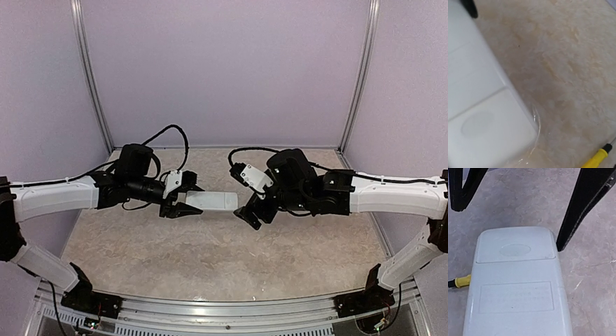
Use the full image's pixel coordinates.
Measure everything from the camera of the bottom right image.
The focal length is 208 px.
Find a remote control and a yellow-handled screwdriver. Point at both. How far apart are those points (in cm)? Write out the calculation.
Remote control: at (516, 319), depth ≈ 9.4 cm
Yellow-handled screwdriver: at (455, 283), depth ≈ 36.9 cm
Offset in the image plane ≈ 10.8 cm
Depth offset = 36.9 − 9.4 = 27.5 cm
Distance = √(offset in the image plane² + depth offset²) = √(10.8² + 27.5²) = 29.5 cm
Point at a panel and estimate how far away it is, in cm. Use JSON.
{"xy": [514, 245], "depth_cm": 12.9}
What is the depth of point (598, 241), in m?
0.346
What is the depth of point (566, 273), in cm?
32.9
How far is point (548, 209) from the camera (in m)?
0.432
